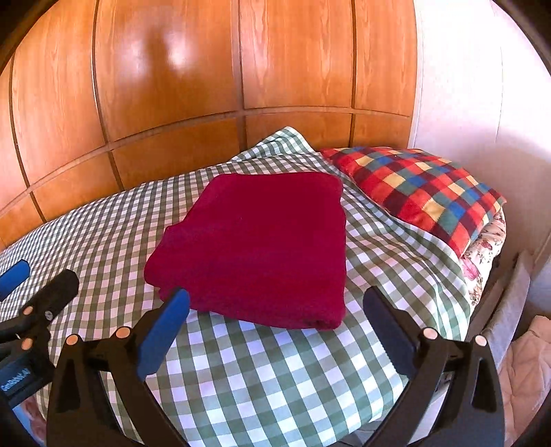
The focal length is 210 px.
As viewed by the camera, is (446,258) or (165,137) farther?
(165,137)

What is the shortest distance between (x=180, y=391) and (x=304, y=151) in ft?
2.096

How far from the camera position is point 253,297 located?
181 mm

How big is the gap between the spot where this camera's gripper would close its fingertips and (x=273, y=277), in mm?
66

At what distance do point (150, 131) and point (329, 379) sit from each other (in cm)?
63.6

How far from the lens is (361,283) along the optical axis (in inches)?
9.79

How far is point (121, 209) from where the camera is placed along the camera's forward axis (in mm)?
414

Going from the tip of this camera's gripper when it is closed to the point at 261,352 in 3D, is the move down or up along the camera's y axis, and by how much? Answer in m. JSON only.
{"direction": "down", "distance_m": 0.090}

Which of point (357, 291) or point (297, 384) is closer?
point (297, 384)

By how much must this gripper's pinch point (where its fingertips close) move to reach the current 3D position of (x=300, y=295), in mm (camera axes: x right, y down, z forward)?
(22, 22, 51)

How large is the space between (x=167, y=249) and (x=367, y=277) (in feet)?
0.803

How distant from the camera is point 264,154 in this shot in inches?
23.63

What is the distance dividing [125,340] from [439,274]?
0.360 m

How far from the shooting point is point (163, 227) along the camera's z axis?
363 millimetres

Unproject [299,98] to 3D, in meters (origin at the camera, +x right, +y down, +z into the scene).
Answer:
(0.075, -0.390, 0.543)

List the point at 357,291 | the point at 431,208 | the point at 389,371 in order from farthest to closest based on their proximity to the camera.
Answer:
the point at 431,208, the point at 357,291, the point at 389,371

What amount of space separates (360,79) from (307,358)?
0.760 m

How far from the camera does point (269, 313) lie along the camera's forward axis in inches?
7.03

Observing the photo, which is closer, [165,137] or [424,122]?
[165,137]

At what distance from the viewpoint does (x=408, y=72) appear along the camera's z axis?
1.718 ft

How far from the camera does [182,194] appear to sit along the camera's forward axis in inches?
17.65

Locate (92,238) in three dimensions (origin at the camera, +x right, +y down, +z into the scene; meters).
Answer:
(-0.402, 0.021, 0.339)

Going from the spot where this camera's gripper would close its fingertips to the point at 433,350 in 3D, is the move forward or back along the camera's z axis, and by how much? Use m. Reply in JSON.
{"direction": "back", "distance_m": 0.075}

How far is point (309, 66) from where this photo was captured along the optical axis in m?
0.474

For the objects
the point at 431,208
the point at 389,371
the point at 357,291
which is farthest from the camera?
the point at 431,208

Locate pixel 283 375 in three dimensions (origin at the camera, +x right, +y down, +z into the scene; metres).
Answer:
(0.009, 0.144, 0.172)

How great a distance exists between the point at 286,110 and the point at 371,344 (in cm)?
60.9
